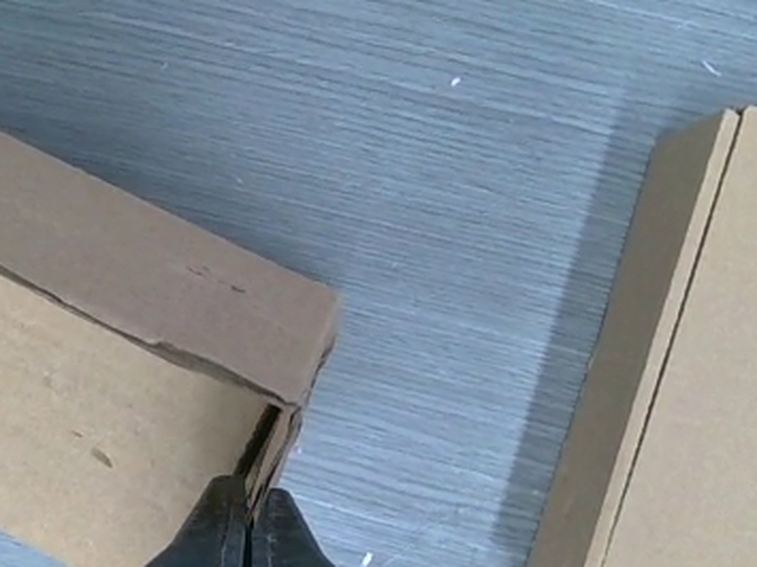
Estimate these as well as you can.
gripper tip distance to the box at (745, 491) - 201 mm.
